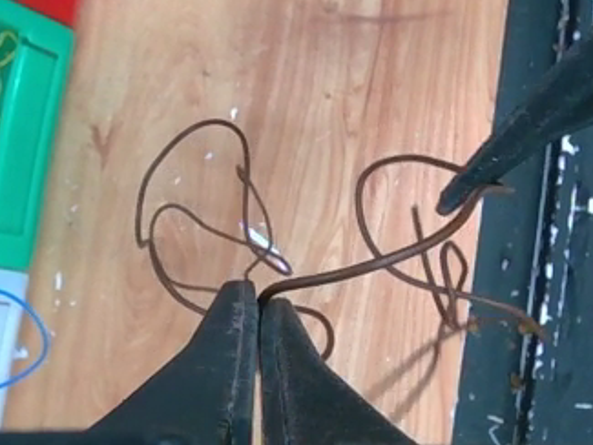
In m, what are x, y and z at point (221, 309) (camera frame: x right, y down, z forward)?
(-0.013, 0.014, 0.131)

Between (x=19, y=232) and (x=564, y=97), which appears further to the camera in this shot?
(x=19, y=232)

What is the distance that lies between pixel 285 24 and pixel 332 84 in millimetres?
41

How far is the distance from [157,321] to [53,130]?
0.11 metres

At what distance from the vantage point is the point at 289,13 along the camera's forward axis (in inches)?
16.65

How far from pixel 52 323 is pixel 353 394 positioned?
32.9 cm

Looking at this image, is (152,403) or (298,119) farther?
(298,119)

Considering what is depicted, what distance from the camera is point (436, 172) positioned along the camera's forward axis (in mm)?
421

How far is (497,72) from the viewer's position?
0.43 meters

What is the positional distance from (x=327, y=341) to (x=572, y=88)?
281 millimetres

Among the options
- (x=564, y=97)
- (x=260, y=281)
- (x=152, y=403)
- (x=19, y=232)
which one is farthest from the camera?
(x=260, y=281)

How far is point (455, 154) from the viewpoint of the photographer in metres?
0.42

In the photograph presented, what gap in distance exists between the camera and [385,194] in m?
0.42

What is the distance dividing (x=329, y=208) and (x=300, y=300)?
50 millimetres

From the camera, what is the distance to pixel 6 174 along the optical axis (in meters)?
0.36

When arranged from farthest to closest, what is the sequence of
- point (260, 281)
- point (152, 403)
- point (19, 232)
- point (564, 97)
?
point (260, 281) > point (19, 232) > point (564, 97) > point (152, 403)

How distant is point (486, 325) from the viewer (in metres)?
0.42

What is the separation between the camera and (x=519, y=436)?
1.381 ft

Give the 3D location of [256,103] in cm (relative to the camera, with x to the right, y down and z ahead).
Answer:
(-2.2, -6.3, 41.7)

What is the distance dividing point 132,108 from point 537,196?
8.73 inches

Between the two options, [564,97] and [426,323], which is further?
[426,323]

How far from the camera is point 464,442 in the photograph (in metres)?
0.43

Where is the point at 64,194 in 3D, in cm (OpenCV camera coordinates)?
(-12.0, -1.5, 40.4)
